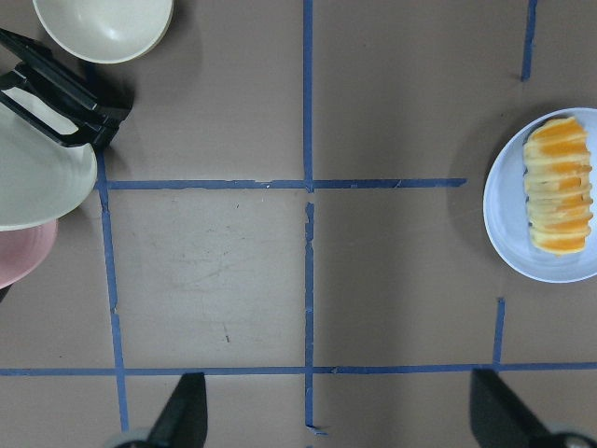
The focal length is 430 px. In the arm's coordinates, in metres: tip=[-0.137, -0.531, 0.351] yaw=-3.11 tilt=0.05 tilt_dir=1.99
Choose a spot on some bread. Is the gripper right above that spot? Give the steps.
Bread: at (560, 198)
Where the gripper would land: (307, 225)
Offset right in the image ~ 0.274 m
Offset up in the image ~ 0.029 m
Image right, in the arm's axes = (cos(yaw), sin(yaw)) = (cos(-3.11), sin(-3.11)) = (-1.000, -0.032)
Image up, in the arm's axes = (-sin(yaw), cos(yaw)) = (0.032, -1.000)
Move = offset right * image right + offset up * image up = 0.274 * (-1.000, -0.032) + 0.029 * (0.032, -1.000) = (-0.273, -0.038) m
Goal = tip + move = (-0.137, -0.531) + (-0.273, -0.038) = (-0.410, -0.569) m
Length of the move = sqrt((-0.273)**2 + (-0.038)**2) = 0.276 m
Lined up (within 0.02 m)? 0.276 >= 0.02, so no
